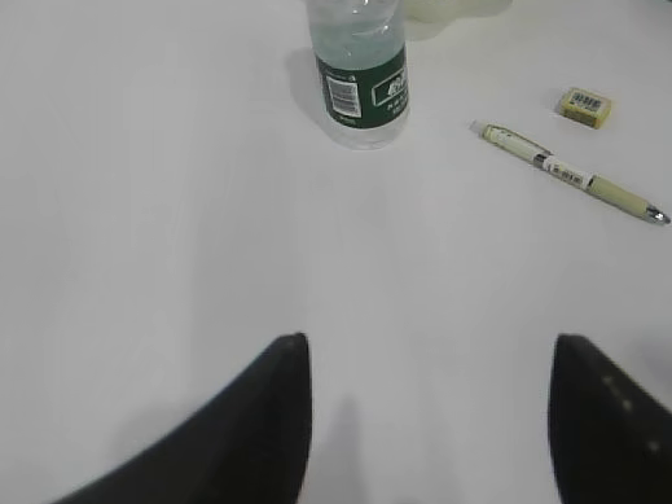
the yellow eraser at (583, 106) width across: 1.3 inches
